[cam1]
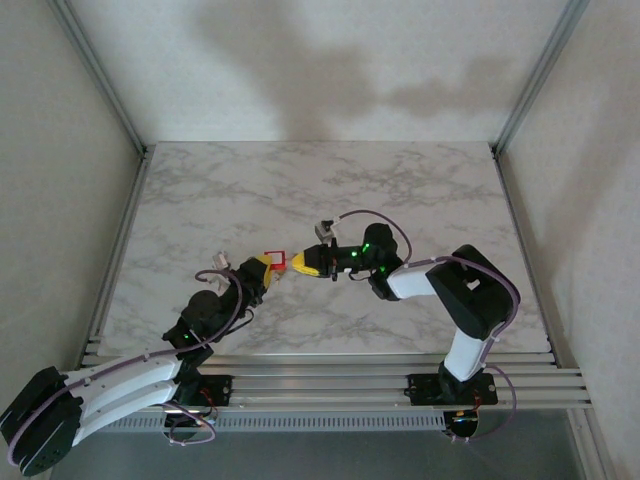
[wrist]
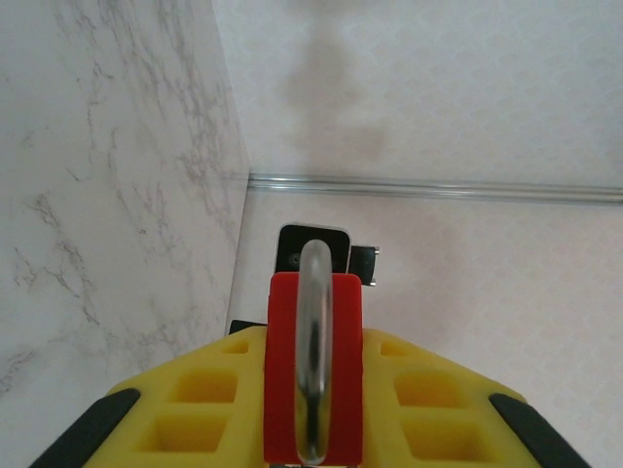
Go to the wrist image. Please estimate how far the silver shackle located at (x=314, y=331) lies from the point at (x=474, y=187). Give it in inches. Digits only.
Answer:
38.1
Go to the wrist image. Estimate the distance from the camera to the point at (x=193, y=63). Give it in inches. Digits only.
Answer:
20.1
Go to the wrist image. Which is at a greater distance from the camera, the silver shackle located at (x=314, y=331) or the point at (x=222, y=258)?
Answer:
point at (x=222, y=258)
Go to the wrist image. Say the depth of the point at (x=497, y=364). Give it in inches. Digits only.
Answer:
30.7
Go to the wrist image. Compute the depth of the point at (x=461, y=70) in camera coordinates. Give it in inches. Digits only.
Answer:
25.5
